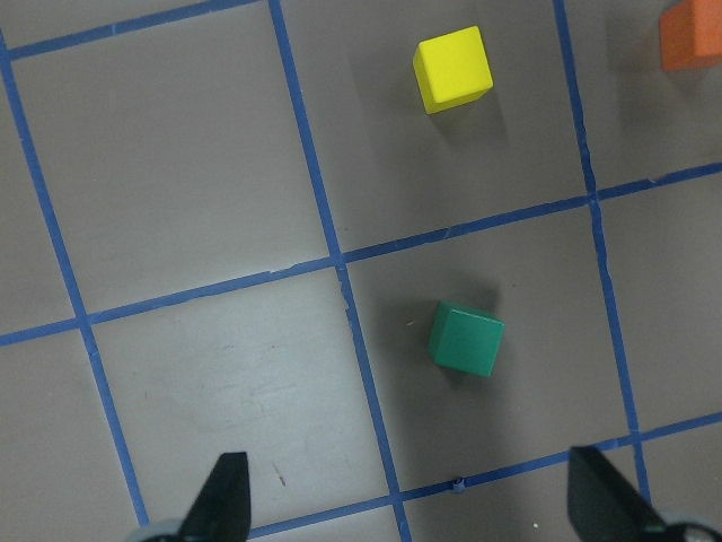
[request] What movement along the gripper's own three axes takes its tips to the yellow cube at pixel (452, 68)?
[reply] right by 5.6 centimeters, up by 19.0 centimeters and forward by 28.1 centimeters
[request] Compute the depth of the green cube at pixel (466, 339) in camera coordinates.
[reply] 44.3 centimeters
[request] What direction, left or right, puts the gripper in line with the green cube at pixel (466, 339)?
[reply] right
